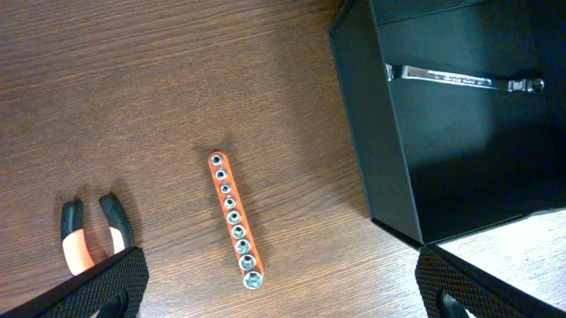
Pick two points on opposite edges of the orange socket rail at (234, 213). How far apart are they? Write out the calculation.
Physical size ≈ 12.0 cm
Opposite edges: (216, 151), (257, 287)
Size in pixels = √((257 − 216)² + (287 − 151)²) = 142 px
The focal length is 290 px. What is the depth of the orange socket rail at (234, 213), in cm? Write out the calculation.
Distance = focal length × physical size / size in pixels = 290 × 12.0 / 142 = 24.5 cm
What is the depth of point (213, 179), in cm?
25.8
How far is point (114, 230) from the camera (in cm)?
23.7
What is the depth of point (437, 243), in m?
0.19
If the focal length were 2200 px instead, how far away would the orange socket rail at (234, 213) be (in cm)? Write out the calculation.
Distance = focal length × physical size / size in pixels = 2200 × 12.0 / 142 = 185.9 cm
